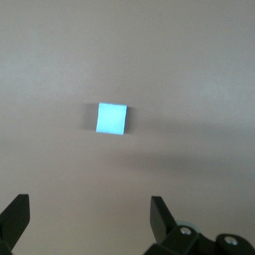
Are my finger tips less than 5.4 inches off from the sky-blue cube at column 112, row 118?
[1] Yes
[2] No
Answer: [2]
